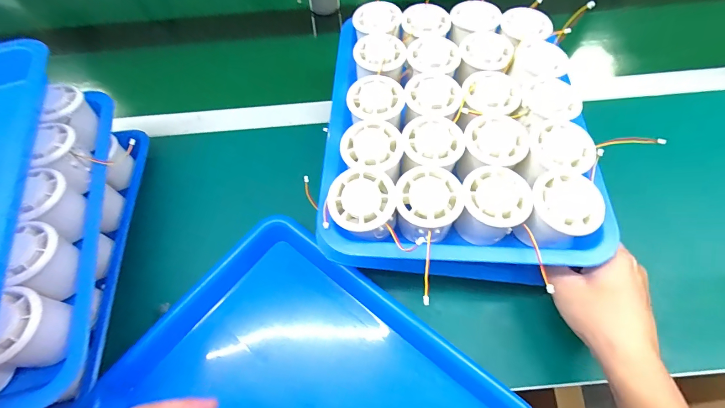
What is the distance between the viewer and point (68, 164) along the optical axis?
1.078 feet

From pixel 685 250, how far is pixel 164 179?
0.658 meters

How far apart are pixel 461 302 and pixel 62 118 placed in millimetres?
457

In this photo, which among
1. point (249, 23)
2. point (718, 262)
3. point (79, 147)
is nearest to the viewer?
point (79, 147)

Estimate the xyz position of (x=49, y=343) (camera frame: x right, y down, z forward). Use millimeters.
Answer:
(-248, 111, 266)

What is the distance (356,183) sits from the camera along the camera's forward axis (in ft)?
0.939

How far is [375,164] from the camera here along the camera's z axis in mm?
302

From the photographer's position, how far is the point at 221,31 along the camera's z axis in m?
1.302

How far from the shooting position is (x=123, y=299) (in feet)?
1.188

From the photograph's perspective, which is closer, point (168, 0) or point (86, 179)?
point (86, 179)

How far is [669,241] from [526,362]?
256mm

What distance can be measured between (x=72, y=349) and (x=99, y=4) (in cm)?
110.1

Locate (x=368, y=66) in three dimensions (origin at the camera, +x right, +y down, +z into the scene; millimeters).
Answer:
(7, -149, 363)

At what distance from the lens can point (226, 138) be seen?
0.506 metres

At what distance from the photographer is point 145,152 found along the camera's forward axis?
442 millimetres

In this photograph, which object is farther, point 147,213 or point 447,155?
point 147,213

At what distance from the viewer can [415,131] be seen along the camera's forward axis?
319 millimetres

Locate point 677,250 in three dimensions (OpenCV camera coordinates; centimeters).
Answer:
(38.5, 5.7, 41.1)

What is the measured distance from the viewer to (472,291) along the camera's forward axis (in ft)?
1.187

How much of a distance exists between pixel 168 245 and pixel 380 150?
1.012 feet

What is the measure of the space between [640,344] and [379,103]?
0.294 metres

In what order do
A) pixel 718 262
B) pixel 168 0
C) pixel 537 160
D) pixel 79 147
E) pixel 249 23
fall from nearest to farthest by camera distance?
pixel 537 160, pixel 79 147, pixel 718 262, pixel 168 0, pixel 249 23

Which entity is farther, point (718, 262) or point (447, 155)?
point (718, 262)
